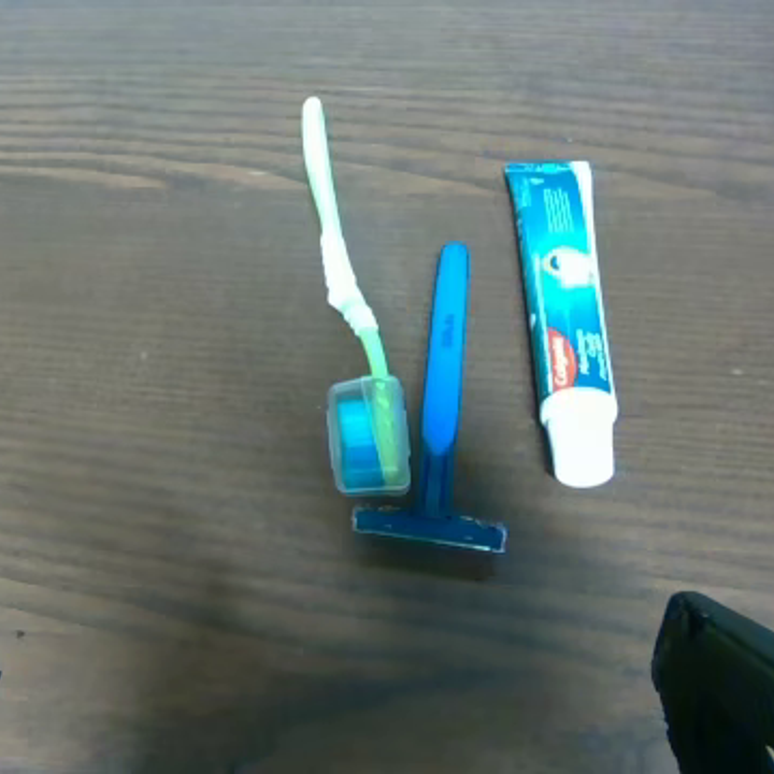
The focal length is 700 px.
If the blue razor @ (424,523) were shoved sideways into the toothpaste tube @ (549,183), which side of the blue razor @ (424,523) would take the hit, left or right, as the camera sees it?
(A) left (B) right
(B)
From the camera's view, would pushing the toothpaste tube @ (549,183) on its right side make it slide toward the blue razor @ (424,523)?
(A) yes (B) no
(A)
